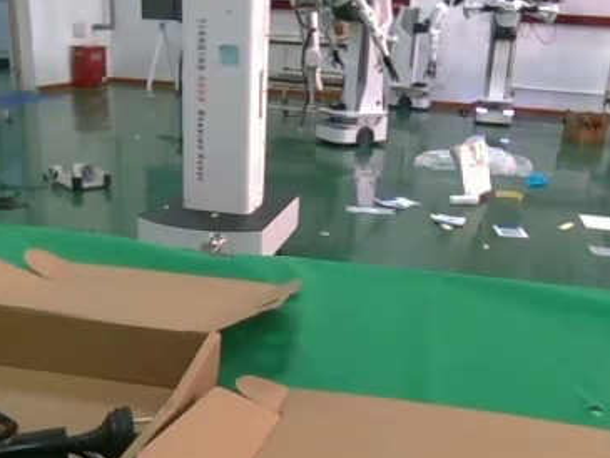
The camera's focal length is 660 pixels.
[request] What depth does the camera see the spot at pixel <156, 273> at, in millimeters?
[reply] 721 millimeters.
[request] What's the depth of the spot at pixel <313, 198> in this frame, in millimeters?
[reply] 4081 millimeters.
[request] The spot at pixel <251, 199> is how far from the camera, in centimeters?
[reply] 272.2 centimeters.
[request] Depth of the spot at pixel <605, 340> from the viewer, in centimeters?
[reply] 62.1 centimeters.
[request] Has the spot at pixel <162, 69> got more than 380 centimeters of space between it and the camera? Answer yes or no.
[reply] Yes.
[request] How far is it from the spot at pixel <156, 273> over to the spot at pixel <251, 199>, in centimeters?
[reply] 200.9 centimeters.
